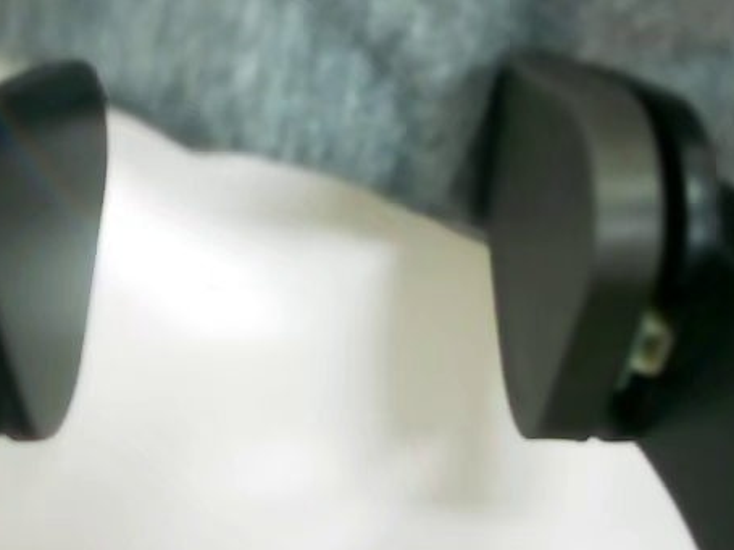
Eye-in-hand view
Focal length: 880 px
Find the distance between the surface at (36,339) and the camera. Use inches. 3.6
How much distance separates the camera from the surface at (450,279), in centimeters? 12.9
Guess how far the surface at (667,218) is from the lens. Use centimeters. 8.1
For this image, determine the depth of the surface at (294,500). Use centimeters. 15.4
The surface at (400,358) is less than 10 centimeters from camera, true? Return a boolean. false
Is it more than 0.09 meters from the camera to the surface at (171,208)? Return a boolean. true
